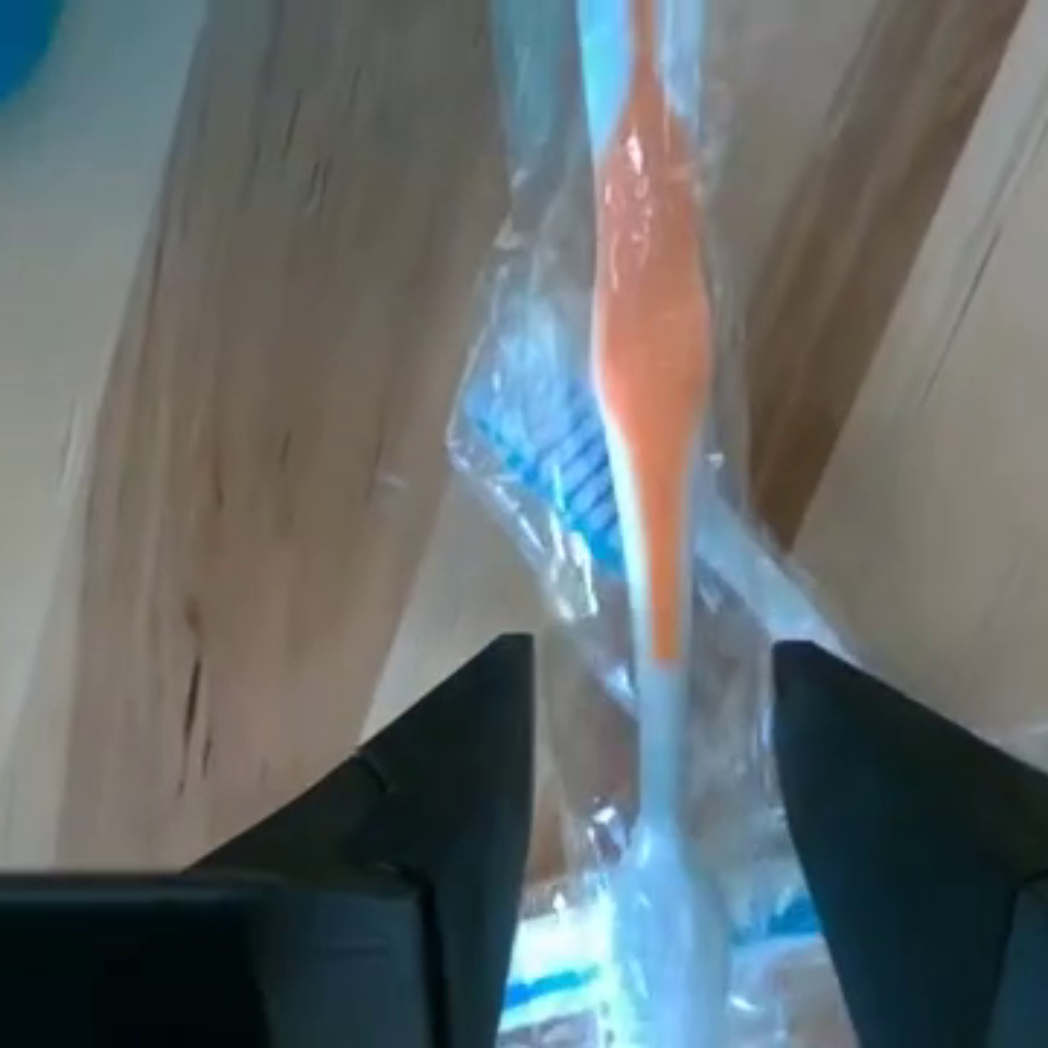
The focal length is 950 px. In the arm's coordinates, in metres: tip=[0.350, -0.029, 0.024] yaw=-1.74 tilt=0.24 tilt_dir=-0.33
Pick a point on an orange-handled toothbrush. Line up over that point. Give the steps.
Orange-handled toothbrush: at (644, 438)
Spot straight below the gripper: (652, 697)
Offset right in the image ~ -0.001 m
Offset up in the image ~ 0.030 m
Image right, in the arm's axes = (cos(yaw), sin(yaw)) = (cos(-1.74), sin(-1.74)) = (-0.168, -0.986)
Image up, in the arm's axes = (-sin(yaw), cos(yaw)) = (0.986, -0.168)
Move = offset right * image right + offset up * image up = -0.001 * (-0.168, -0.986) + 0.030 * (0.986, -0.168) = (0.030, -0.004) m
Goal = tip + move = (0.350, -0.029) + (0.030, -0.004) = (0.380, -0.033) m
Length of the move = sqrt(0.030**2 + (-0.004)**2) = 0.030 m
Lined up to begin with (within 0.02 m)? 0.030 >= 0.02, so no
